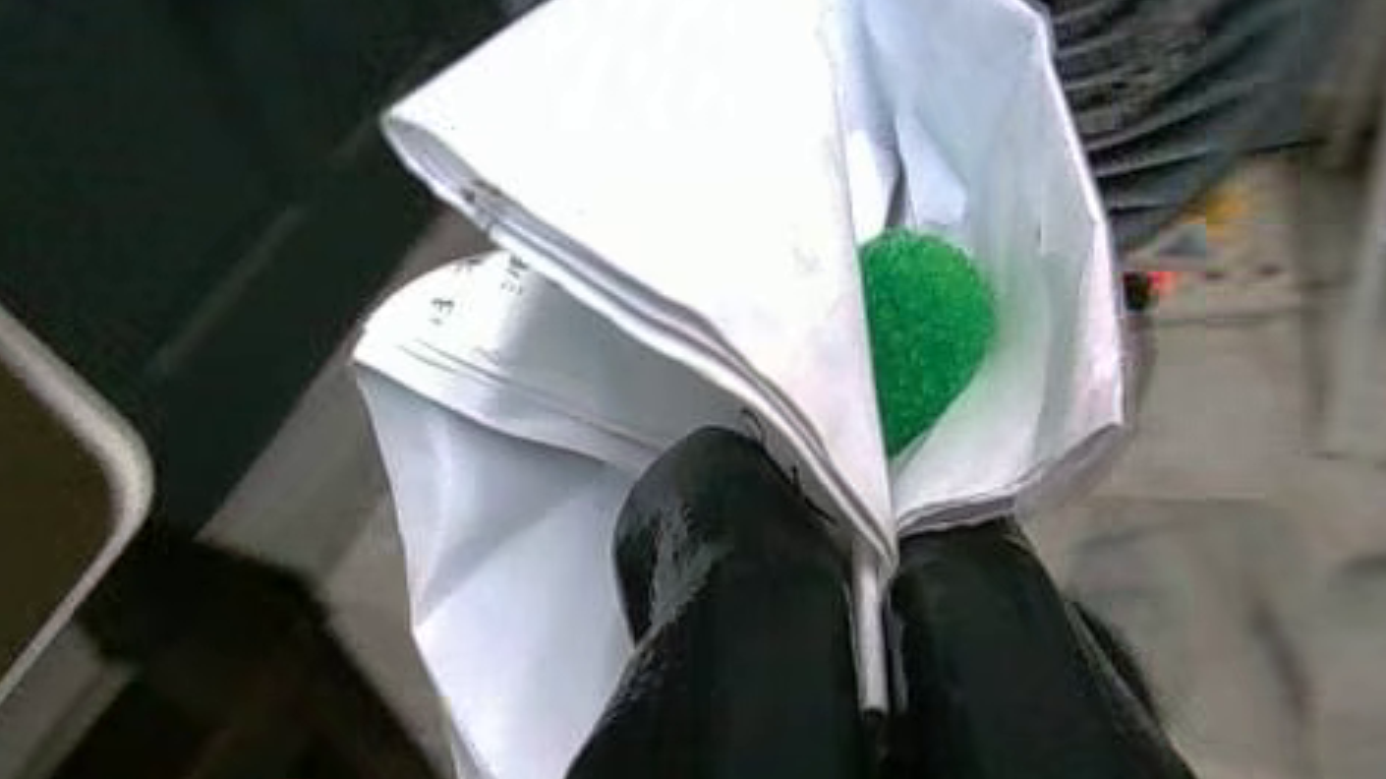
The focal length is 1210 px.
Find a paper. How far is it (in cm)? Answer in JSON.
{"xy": [679, 149], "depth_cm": 8.8}
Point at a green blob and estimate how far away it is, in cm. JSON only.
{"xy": [927, 296], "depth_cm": 10.0}
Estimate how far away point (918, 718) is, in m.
0.066
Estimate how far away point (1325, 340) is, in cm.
105.1
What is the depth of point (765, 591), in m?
0.066
